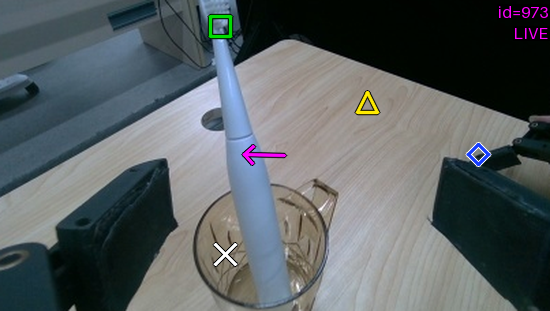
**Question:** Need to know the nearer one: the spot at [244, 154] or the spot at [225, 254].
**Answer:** spot at [244, 154]

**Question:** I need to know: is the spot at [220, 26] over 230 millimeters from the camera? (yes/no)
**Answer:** No.

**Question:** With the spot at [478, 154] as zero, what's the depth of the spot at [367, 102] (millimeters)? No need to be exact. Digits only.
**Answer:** 103

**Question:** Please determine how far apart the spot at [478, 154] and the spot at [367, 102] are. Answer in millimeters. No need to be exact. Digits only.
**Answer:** 152

